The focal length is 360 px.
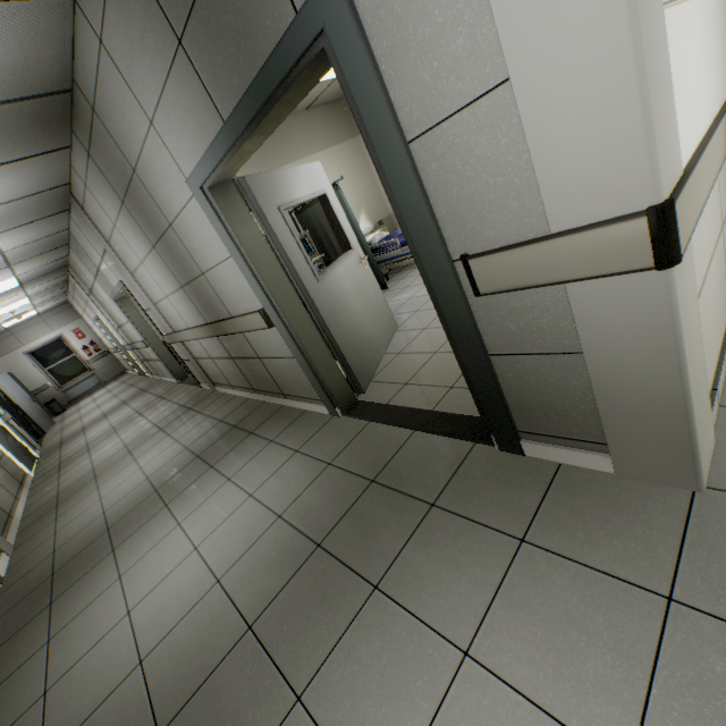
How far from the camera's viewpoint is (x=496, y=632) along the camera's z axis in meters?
1.34

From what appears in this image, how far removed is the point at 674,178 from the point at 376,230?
6985 mm

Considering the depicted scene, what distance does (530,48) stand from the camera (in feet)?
3.22

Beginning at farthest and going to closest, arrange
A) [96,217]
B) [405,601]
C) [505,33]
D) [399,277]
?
[399,277]
[96,217]
[405,601]
[505,33]

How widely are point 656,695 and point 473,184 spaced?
1677 millimetres

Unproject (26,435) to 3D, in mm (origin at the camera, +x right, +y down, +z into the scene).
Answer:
(-8115, 1738, 8758)

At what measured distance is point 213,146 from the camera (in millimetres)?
2146

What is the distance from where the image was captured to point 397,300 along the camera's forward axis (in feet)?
18.6

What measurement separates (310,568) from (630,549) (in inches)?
58.9

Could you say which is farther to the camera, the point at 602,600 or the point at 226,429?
the point at 226,429

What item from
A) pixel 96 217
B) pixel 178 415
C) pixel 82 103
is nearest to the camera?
pixel 82 103

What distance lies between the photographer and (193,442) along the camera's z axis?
446cm

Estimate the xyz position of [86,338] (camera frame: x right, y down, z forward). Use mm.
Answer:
(-10778, -952, 14164)

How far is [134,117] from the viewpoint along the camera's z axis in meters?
2.60

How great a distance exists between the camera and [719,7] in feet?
5.78

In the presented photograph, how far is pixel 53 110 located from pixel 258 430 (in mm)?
3318

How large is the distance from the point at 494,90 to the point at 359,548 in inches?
81.1

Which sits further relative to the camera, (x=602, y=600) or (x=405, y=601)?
(x=405, y=601)

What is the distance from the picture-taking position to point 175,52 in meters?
1.93

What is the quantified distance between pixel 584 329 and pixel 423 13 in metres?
1.16

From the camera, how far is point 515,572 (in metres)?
1.49

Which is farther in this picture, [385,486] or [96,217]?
[96,217]

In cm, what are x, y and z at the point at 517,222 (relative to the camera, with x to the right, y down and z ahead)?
(55, -50, 129)
